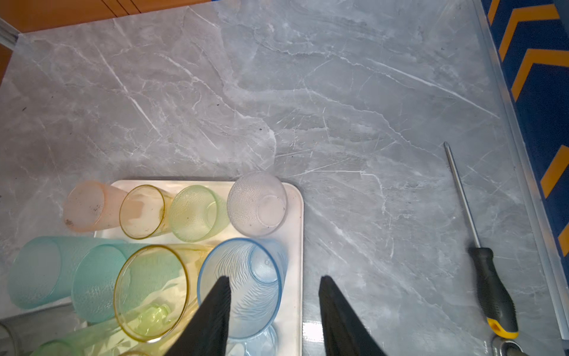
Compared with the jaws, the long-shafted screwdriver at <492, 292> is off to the right.
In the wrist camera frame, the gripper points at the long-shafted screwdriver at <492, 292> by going down.
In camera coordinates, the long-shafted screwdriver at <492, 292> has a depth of 253 millimetres.
